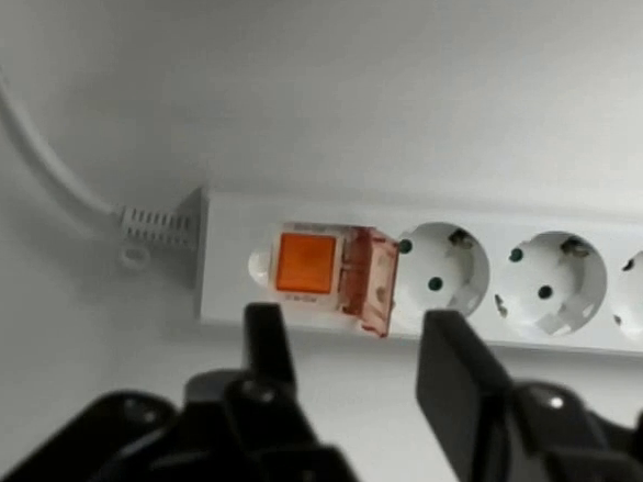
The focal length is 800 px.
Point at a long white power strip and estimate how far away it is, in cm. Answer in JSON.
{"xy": [560, 281], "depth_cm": 29.5}
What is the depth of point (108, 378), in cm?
33.6
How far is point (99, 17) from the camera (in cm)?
30.3
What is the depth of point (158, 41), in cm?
30.5
